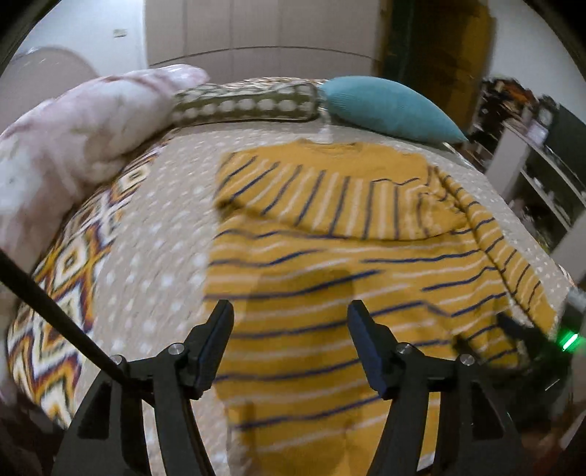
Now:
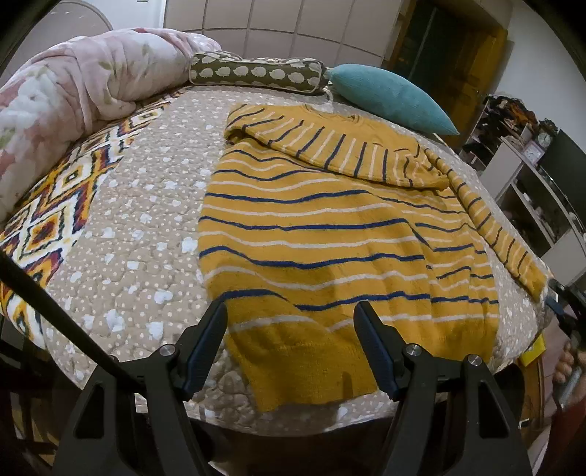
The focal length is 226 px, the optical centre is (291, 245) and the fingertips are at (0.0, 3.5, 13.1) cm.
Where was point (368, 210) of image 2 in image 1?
[382, 295]
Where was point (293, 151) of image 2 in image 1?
[291, 219]
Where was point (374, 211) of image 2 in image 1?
[389, 295]
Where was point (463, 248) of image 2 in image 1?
[482, 303]
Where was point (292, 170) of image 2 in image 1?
[292, 253]
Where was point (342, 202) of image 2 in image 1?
[353, 286]
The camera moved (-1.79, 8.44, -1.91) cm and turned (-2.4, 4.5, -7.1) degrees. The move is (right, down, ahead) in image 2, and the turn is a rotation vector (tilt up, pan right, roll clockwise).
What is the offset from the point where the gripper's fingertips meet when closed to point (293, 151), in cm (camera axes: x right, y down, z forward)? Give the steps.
Match in image 1: (291, 219)
Lens distortion: too large to triangulate
Estimated depth ≈ 29.4 cm
Right of the camera ≈ 0.3 cm
Down from the camera ≈ -13.0 cm
From the fingertips = (right, down, depth) - fingertips = (0.3, -13.0, 29.4) - (0.0, 3.5, 13.1) = (0.3, -16.5, 16.3) cm
Is that point where the fingertips would close? no
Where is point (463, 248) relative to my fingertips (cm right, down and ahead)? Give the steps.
Match in image 1: (482, 303)
Lens distortion: too large to triangulate
Estimated depth ≈ 23.5 cm
Right of the camera ≈ 22.6 cm
Down from the camera ≈ 0.3 cm
From the fingertips = (right, down, depth) - fingertips = (22.6, 0.3, 23.5) - (0.0, 3.5, 13.1) = (22.6, -3.2, 10.4) cm
Is that point where the fingertips would close? no
